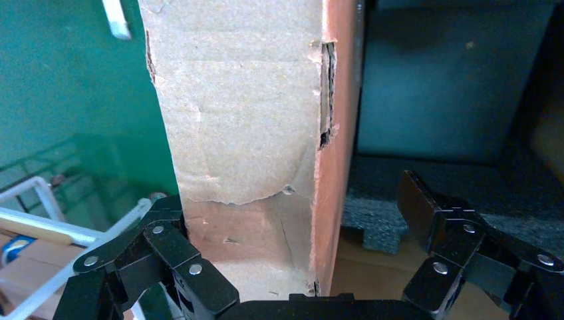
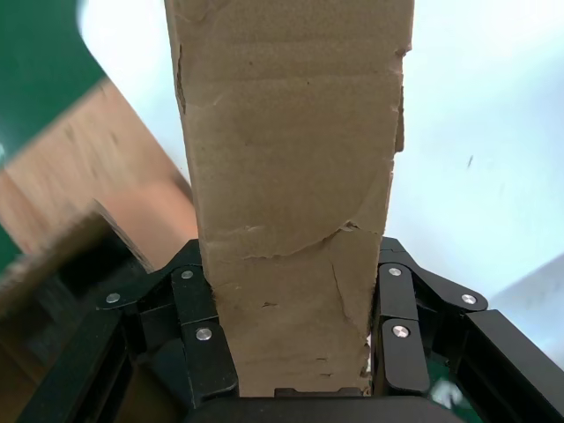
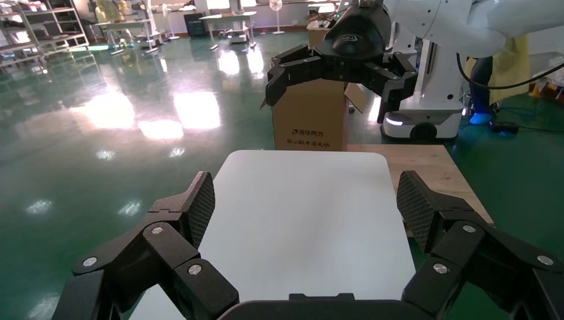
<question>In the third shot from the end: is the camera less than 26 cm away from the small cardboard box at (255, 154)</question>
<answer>Yes.</answer>
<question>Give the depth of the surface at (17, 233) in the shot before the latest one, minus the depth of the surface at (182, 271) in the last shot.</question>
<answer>94.3 cm.</answer>
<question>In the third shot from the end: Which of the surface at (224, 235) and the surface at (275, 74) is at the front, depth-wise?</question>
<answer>The surface at (275, 74).</answer>
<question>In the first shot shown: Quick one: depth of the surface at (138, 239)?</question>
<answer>10.7 cm.</answer>
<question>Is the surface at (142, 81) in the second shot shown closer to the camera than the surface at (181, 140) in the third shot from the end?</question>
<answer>No.</answer>
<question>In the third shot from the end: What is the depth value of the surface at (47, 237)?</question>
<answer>99.5 cm.</answer>
